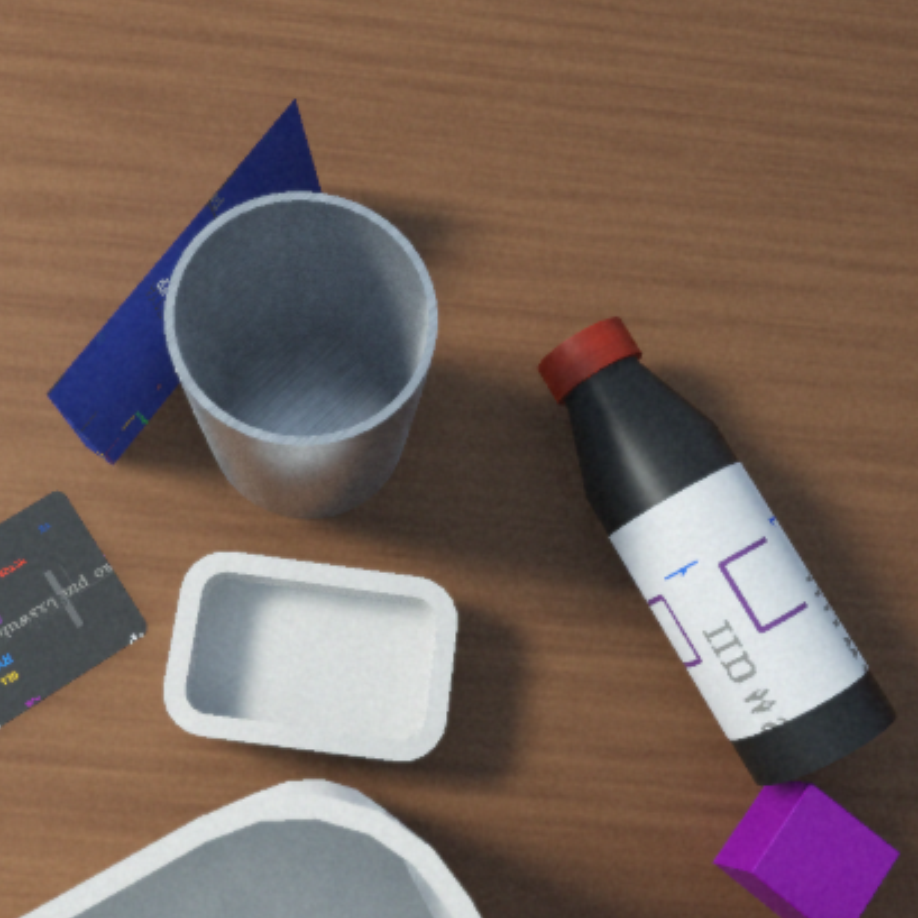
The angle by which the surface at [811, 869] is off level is 0°.
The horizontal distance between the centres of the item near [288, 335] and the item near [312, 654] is 0.076 m.
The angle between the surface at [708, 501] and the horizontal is 1°.
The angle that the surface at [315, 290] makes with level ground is 89°.
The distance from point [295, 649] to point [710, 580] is 0.123 m.
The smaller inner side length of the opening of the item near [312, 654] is 0.041 m.
